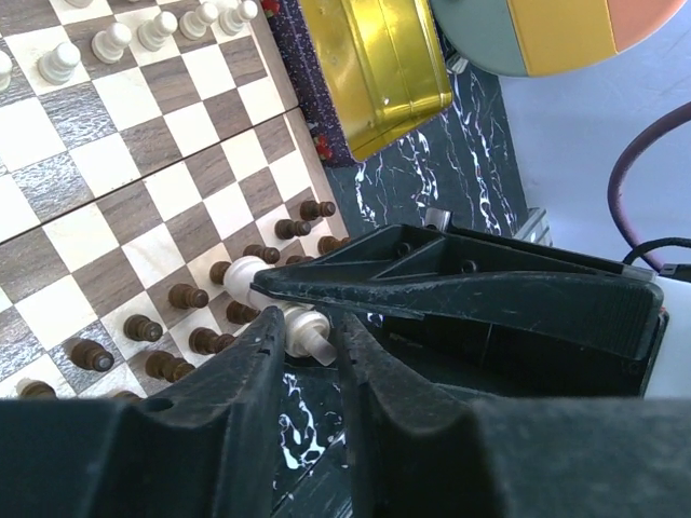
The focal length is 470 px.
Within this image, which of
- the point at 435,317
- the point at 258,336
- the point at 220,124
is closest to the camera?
the point at 258,336

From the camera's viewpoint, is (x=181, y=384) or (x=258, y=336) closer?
(x=181, y=384)

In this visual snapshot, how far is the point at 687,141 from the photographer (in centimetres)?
59.5

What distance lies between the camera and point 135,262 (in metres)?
0.27

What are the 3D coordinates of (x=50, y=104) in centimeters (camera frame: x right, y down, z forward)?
(-15.4, -8.1, 23.3)

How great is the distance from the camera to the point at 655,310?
0.14 metres

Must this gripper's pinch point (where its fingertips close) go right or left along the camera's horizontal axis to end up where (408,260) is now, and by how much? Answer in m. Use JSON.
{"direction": "right", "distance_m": 0.035}

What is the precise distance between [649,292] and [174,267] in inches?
9.52

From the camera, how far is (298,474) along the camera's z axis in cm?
39.3

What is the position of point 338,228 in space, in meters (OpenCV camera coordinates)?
(-0.007, -0.026, 0.391)

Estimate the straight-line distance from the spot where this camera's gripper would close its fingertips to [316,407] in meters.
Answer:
0.28

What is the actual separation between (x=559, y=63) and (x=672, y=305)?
0.39 meters

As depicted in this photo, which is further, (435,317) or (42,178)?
(42,178)

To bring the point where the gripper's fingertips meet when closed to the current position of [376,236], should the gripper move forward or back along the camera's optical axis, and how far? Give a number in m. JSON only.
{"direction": "forward", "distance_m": 0.045}

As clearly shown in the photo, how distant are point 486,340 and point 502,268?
0.094ft

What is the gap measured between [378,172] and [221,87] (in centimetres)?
19.9

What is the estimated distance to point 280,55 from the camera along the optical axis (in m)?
0.34

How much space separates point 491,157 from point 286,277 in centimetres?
55.5

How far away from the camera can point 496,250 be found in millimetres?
181

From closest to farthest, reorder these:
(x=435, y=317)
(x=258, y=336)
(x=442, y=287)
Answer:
(x=258, y=336), (x=442, y=287), (x=435, y=317)

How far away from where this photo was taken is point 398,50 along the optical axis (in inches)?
18.65

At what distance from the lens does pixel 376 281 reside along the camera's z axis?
0.16 m

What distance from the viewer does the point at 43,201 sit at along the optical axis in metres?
0.23

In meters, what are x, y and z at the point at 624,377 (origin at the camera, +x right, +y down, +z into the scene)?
(0.088, 0.037, 0.152)

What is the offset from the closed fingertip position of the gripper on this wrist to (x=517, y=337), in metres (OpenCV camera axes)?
(0.070, 0.008, 0.014)

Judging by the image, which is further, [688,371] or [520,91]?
[520,91]

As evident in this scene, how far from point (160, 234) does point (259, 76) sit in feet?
0.45
